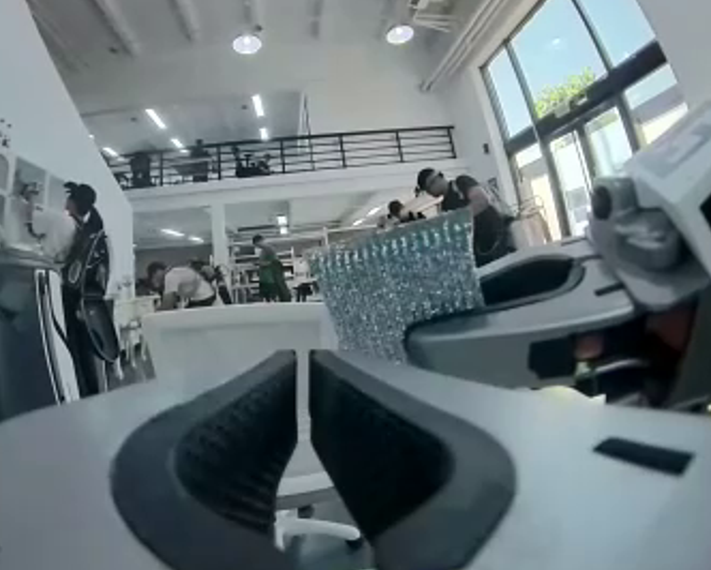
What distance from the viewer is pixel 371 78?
5.351 meters

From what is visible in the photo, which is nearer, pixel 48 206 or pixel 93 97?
pixel 48 206

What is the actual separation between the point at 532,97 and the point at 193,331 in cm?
524.9

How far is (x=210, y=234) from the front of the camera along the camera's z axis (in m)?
5.760

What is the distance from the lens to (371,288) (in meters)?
0.170

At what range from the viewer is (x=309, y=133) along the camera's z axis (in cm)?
540.5

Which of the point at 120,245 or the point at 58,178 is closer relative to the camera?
the point at 58,178

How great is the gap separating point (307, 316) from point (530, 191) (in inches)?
200.59

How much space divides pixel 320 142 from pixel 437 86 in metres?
2.711

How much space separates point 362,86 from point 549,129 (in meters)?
3.402

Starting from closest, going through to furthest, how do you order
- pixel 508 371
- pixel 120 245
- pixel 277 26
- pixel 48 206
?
pixel 508 371, pixel 48 206, pixel 120 245, pixel 277 26

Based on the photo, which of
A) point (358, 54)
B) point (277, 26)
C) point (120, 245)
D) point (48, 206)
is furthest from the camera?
point (358, 54)

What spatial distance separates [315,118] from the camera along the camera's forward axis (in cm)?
531.9

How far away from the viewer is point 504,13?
340.4 centimetres

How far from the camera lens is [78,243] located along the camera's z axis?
1670mm

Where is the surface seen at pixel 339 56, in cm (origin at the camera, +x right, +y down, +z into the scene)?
(-16.6, -430.3, 510.3)

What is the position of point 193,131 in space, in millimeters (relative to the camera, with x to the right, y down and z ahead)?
(-3129, -2876, 5192)

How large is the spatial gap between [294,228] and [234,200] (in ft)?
4.584

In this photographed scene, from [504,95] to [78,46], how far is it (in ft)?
25.777

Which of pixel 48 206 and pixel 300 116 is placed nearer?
pixel 48 206

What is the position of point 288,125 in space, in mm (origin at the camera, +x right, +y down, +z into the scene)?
(-1250, -3038, 5528)

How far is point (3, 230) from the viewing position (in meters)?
1.373

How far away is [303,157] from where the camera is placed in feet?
18.073
